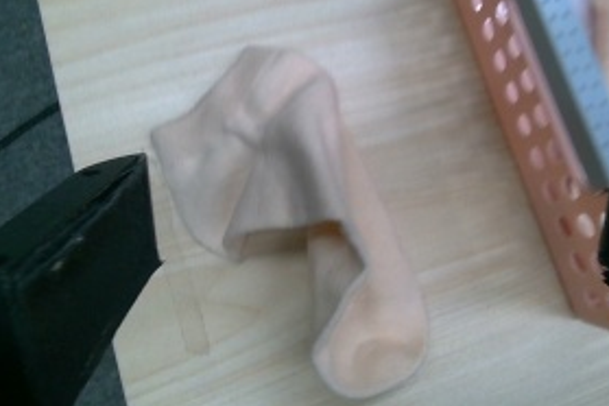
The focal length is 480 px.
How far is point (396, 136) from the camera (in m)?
0.22
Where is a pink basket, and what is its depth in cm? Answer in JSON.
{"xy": [516, 105], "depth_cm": 20.3}
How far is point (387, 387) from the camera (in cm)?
19.7
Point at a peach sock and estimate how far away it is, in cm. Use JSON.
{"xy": [297, 204], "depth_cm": 20.0}
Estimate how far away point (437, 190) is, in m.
0.22
